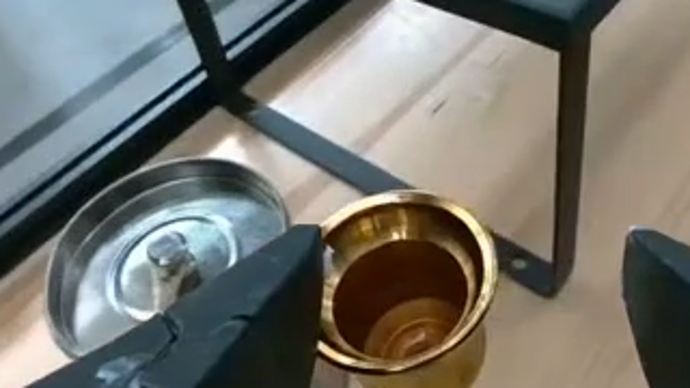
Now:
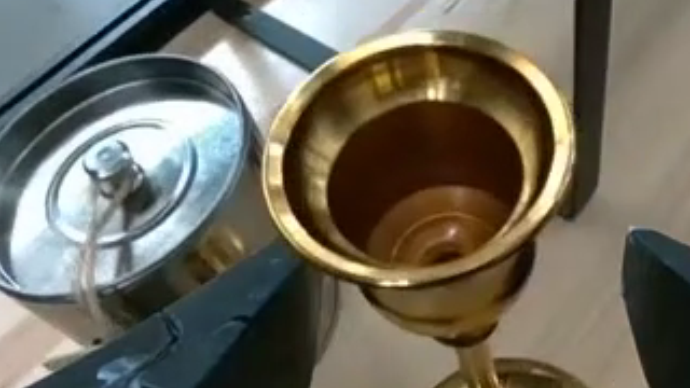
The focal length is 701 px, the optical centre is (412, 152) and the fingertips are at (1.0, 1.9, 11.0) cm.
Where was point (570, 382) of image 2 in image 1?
out of view
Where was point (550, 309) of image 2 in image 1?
out of view
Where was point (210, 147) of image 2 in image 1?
[251, 237]
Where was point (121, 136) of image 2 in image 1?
[176, 228]
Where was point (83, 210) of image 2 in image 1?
[143, 292]
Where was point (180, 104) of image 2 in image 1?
[223, 199]
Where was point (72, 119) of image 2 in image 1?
[128, 210]
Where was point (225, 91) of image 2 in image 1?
[262, 188]
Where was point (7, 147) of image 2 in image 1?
[74, 234]
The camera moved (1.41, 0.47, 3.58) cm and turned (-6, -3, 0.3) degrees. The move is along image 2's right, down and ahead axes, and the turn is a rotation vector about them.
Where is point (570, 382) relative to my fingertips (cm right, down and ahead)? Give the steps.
Same point in image 1: out of view, so can't triangulate
Estimated depth ≈ 19.3 cm
Right of the camera = (x - centre x) × depth / focal length = (570 - 412) × 19.3 / 701 = 4.4 cm
Down from the camera = (y - centre y) × depth / focal length = (382 - 152) × 19.3 / 701 = 6.3 cm
From the fingertips = (right, down, depth) - fingertips = (4.4, 6.3, 19.3) - (1.0, 1.9, 11.0) = (3.4, 4.4, 8.3) cm
Is that point where the fingertips would close? no
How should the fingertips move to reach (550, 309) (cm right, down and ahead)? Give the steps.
Same point in image 1: out of view, so can't triangulate
Estimated depth ≈ 21.9 cm
Right of the camera = (x - centre x) × depth / focal length = (550 - 412) × 21.9 / 701 = 4.3 cm
Down from the camera = (y - centre y) × depth / focal length = (309 - 152) × 21.9 / 701 = 4.9 cm
From the fingertips = (right, down, depth) - fingertips = (4.3, 4.9, 21.9) - (1.0, 1.9, 11.0) = (3.3, 3.0, 10.9) cm
Is that point where the fingertips would close? no
